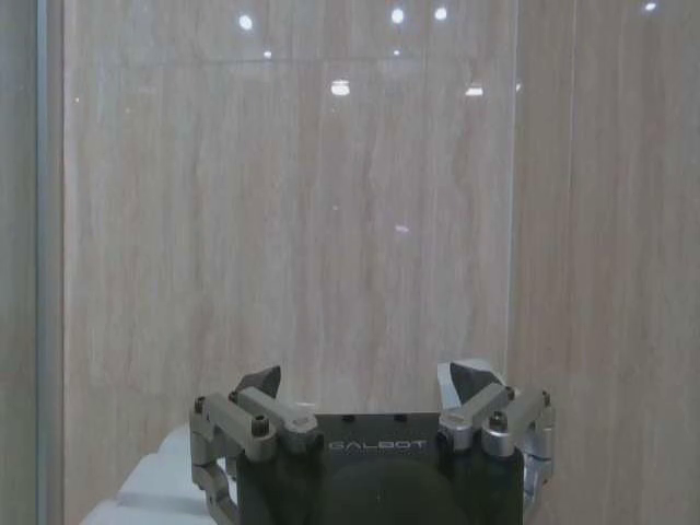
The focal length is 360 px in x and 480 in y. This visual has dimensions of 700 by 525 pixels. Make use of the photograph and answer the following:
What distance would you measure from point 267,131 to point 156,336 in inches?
17.93

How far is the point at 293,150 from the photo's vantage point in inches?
31.49

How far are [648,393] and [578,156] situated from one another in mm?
250

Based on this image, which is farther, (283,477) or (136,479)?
(136,479)

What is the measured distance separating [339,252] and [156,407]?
53.0 centimetres

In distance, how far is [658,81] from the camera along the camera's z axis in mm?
336

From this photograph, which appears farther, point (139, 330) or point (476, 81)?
point (139, 330)

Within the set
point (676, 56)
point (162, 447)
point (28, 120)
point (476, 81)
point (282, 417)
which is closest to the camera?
point (282, 417)

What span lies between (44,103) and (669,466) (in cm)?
122.6

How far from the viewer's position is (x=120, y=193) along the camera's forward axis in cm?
86.1

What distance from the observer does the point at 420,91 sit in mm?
764

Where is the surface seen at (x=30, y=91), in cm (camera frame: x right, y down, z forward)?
(-77.4, -31.1, 84.3)

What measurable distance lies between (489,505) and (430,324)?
0.666 metres

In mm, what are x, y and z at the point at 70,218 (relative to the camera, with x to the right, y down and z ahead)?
(-710, -88, 882)

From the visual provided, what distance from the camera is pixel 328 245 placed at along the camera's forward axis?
79.4 centimetres

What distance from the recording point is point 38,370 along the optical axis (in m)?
0.853

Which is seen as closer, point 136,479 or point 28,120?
point 136,479

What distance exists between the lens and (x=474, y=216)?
0.752 m

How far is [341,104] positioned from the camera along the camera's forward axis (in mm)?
785

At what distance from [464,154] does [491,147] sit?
0.188 feet

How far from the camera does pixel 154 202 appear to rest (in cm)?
84.8

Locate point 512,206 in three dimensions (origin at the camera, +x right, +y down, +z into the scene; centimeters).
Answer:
(33.5, -9.3, 74.3)

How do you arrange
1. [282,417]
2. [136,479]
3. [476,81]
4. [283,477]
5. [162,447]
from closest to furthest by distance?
[283,477] < [282,417] < [136,479] < [162,447] < [476,81]
